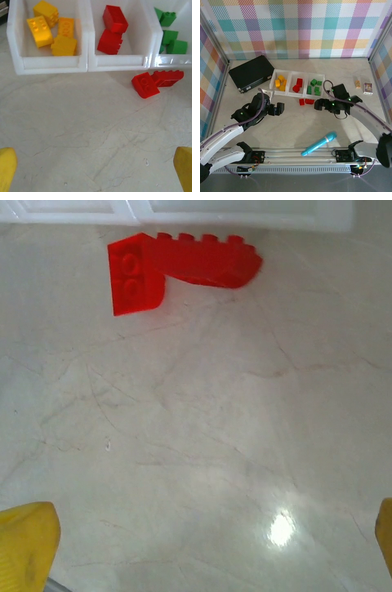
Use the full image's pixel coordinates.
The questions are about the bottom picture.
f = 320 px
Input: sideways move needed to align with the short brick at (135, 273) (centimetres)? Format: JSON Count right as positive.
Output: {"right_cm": -5.2}
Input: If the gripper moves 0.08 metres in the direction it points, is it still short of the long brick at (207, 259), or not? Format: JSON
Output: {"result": true}
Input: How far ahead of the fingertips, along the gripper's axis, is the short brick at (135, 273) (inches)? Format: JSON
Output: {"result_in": 6.1}
